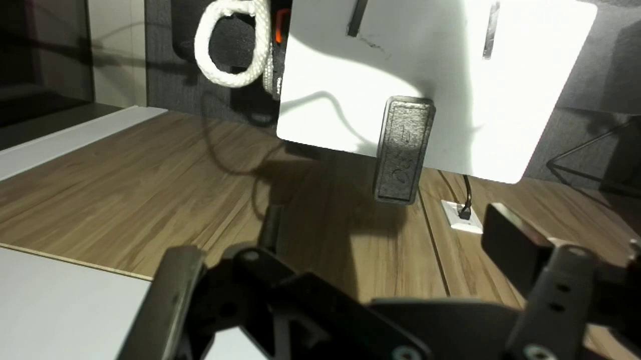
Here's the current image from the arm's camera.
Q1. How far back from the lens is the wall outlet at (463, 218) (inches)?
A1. Depth: 36.7 inches.

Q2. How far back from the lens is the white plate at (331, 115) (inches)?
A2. Depth: 17.4 inches.

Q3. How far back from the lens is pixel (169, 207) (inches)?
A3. Depth: 30.8 inches.

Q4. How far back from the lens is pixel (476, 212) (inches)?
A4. Depth: 39.1 inches.

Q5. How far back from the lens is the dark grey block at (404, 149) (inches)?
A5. Depth: 16.4 inches.

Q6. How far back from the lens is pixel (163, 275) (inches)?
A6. Depth: 4.0 inches.

